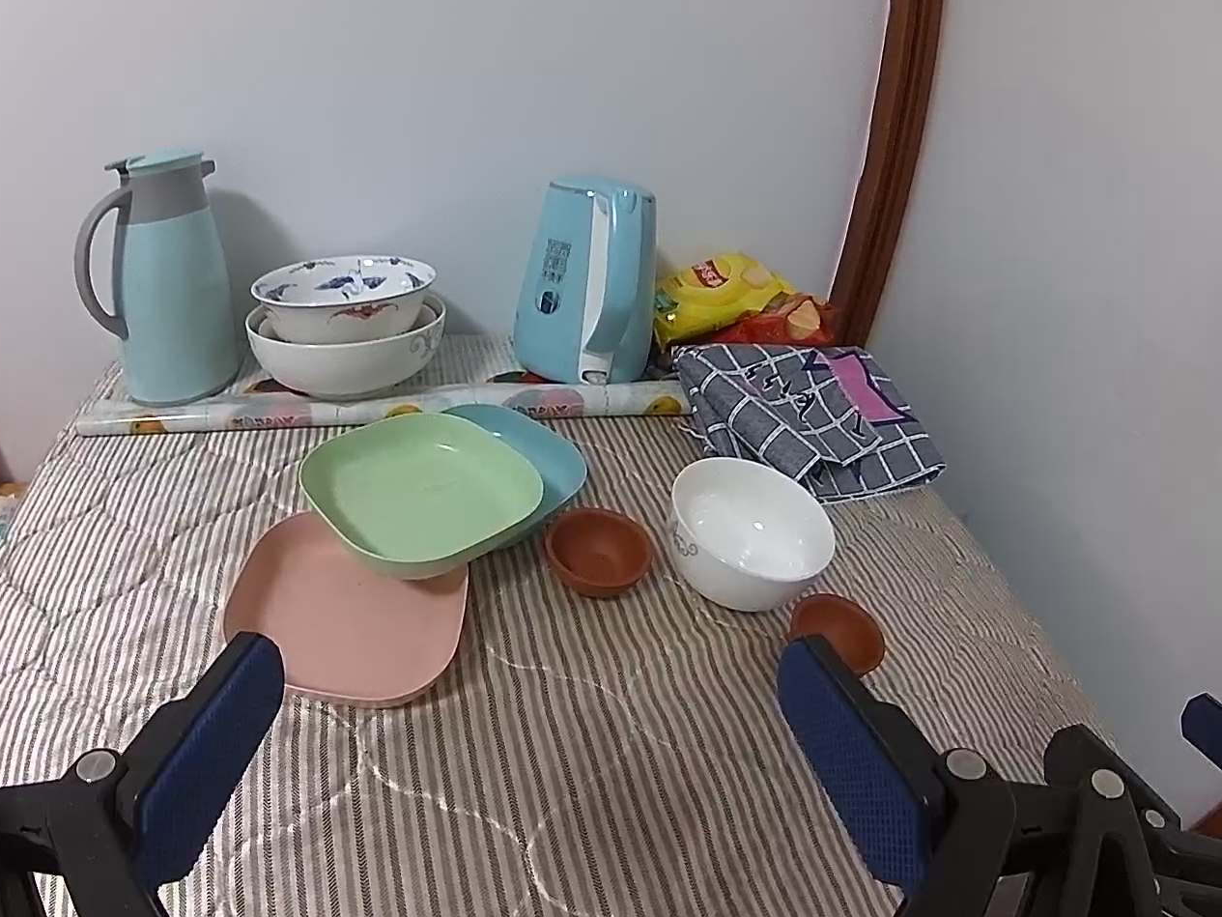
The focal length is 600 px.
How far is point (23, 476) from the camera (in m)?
0.632
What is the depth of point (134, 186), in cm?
39.4
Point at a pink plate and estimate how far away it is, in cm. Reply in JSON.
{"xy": [356, 636], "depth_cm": 33.8}
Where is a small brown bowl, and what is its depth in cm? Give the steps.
Pixel: (598, 549)
Endpoints: (546, 536), (648, 569)
Span in pixels = √((648 − 546)² + (569 − 536)²) = 107 px
Real span ≈ 7.2 cm
Distance from the camera = focal length × real span / span in pixels = 600 × 7.2 / 107 = 40.4 cm
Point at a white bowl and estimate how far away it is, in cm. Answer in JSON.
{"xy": [753, 536], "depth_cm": 41.9}
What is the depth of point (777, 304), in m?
0.619
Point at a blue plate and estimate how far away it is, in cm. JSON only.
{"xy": [539, 440], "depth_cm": 48.7}
